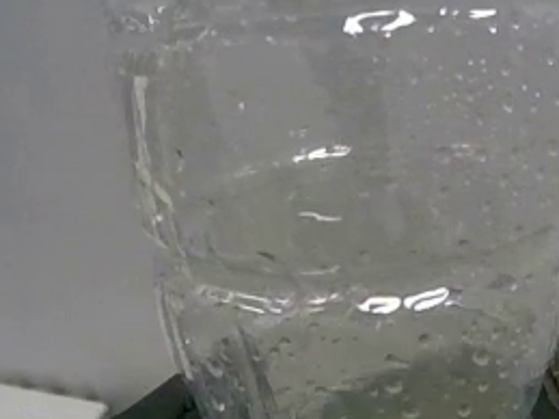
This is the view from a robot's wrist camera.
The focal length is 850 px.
<question>If I'm looking through this camera, how far away is pixel (x=29, y=124), in cm?</question>
<answer>61.2 cm.</answer>
<question>Pixel (x=57, y=57) — depth, in cm?</question>
<answer>57.9 cm.</answer>
<question>By how much does the camera's distance to pixel (x=42, y=320) exceed its distance to pixel (x=80, y=132), in cm?</question>
<answer>10.5 cm.</answer>
<question>Is pixel (x=96, y=169) at less than 29 cm from the camera? Answer yes or no.</question>
<answer>No.</answer>
<question>Checking: how far is pixel (x=108, y=238) from my camera right now, in cm?</question>
<answer>64.6 cm.</answer>
<question>For the log: distance between pixel (x=57, y=57) and pixel (x=96, y=169), in cm?</question>
<answer>8.1 cm.</answer>
<question>How far from the camera would you say pixel (x=31, y=37) is, in cm?</question>
<answer>57.7 cm.</answer>
